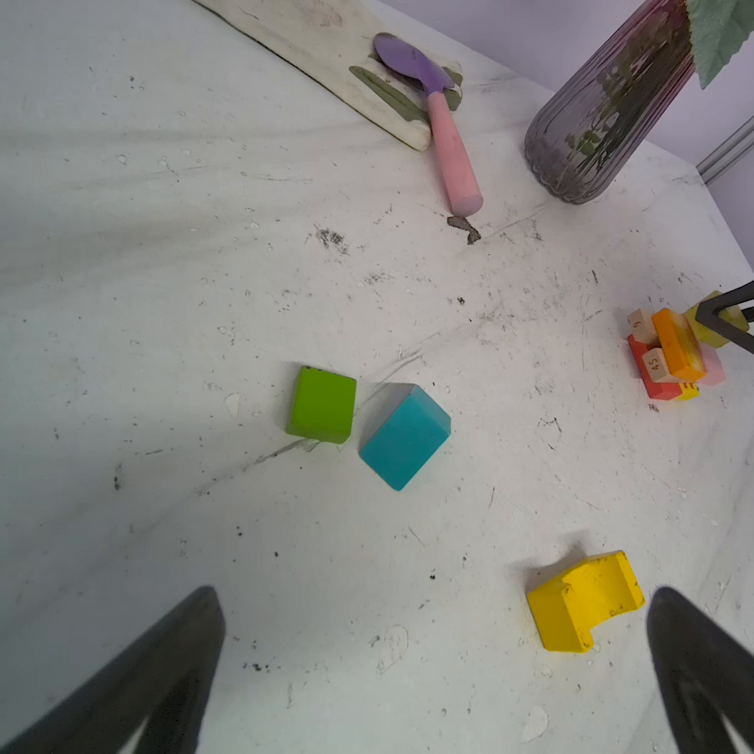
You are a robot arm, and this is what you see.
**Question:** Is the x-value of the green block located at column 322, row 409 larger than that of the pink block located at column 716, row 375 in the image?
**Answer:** no

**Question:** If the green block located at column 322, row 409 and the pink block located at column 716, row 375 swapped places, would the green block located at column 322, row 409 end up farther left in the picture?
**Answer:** no

